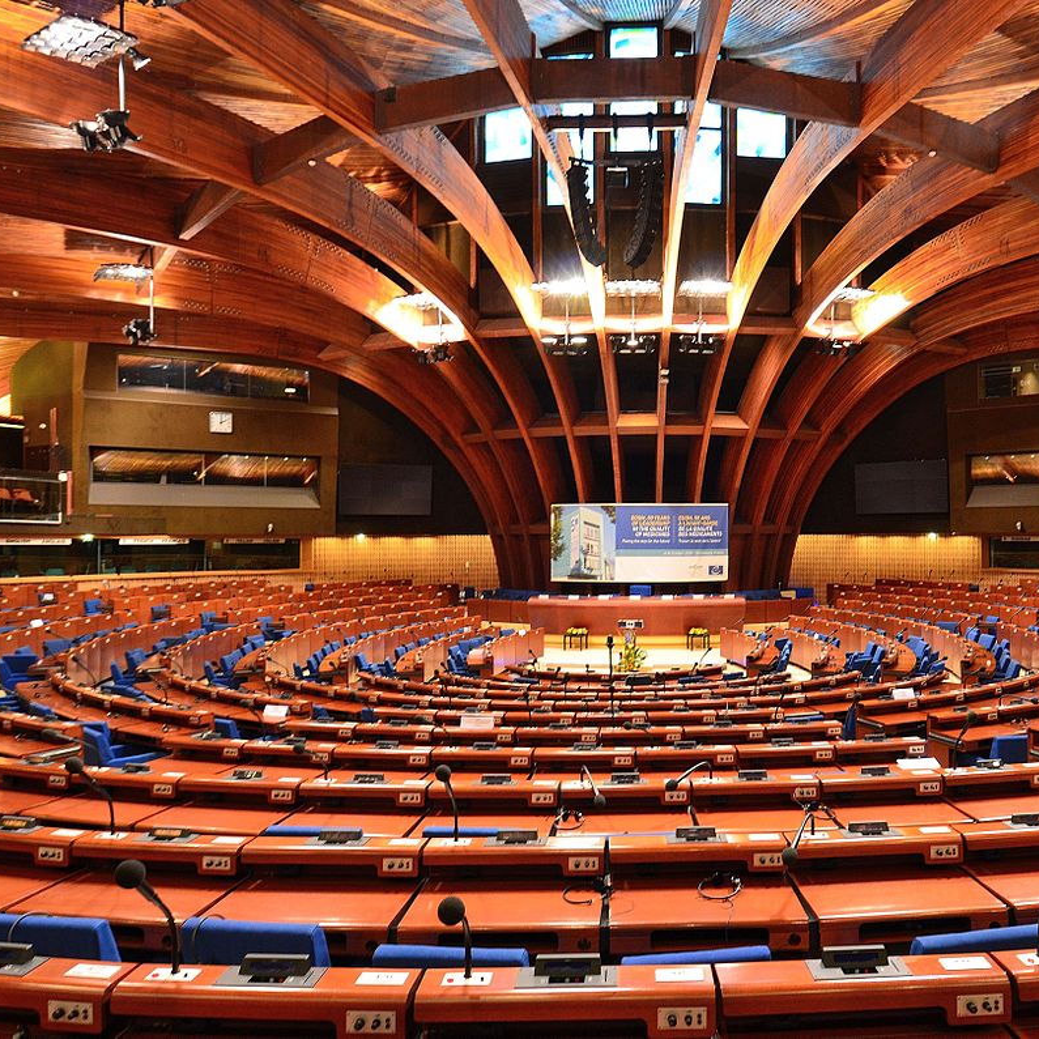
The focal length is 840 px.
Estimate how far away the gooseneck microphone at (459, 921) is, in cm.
280.5
